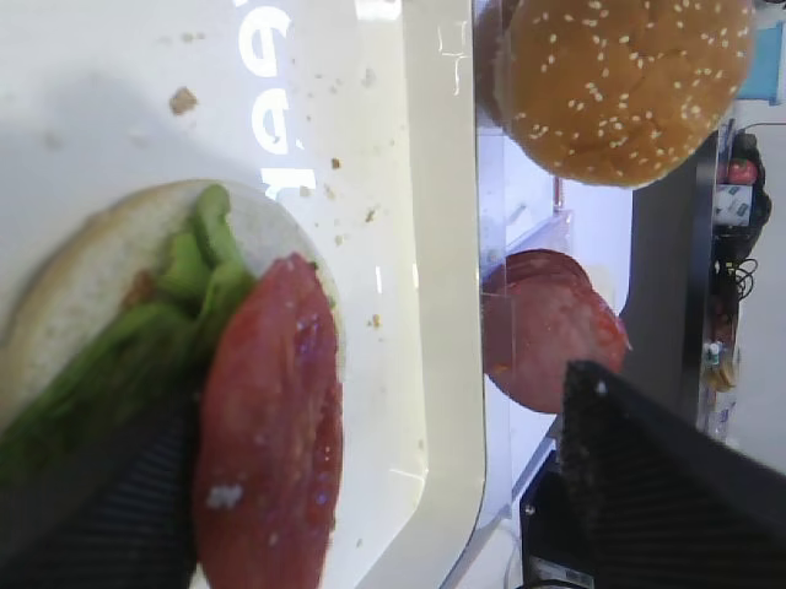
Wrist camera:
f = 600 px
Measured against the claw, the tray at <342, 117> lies left.
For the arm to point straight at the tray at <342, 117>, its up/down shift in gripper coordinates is 4.4 cm up.
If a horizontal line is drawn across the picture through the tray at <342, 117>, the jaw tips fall below it.
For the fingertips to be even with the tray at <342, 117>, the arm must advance 9.5 cm.
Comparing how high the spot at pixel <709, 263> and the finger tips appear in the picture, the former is higher.
